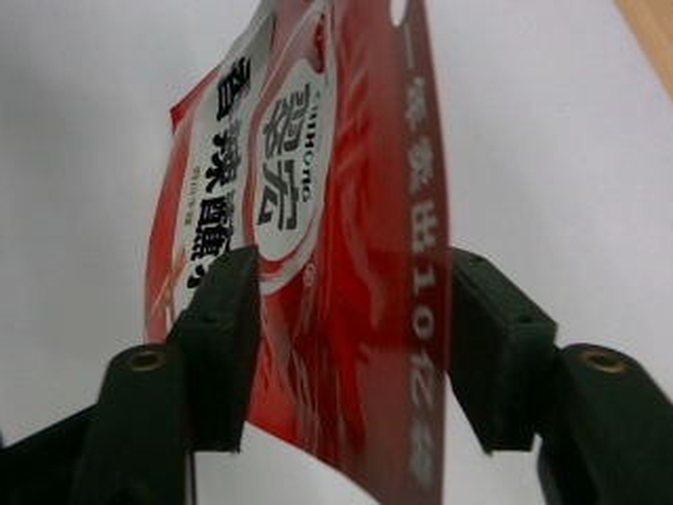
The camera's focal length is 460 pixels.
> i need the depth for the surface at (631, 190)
Somewhere near 0.323 metres.
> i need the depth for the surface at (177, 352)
Somewhere near 0.069 metres.
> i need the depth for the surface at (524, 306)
Somewhere near 0.078 metres.
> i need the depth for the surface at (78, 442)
Somewhere near 0.062 metres.
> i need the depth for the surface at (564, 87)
Somewhere near 0.339 metres.
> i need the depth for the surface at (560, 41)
Somewhere near 0.351 metres.
